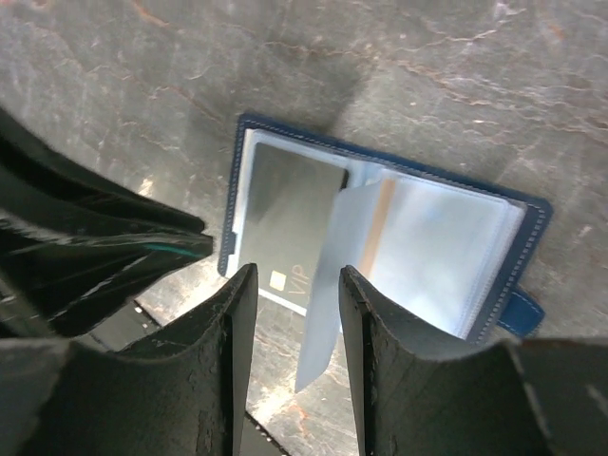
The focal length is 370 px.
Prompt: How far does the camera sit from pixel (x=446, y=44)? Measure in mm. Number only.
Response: 158

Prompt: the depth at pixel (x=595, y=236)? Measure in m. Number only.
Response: 0.158

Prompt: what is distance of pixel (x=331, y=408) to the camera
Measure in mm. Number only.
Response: 245

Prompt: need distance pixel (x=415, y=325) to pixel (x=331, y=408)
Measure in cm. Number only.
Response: 18.6

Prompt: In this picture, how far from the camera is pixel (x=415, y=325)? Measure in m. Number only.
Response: 0.086

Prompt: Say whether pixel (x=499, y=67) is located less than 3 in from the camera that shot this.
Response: no

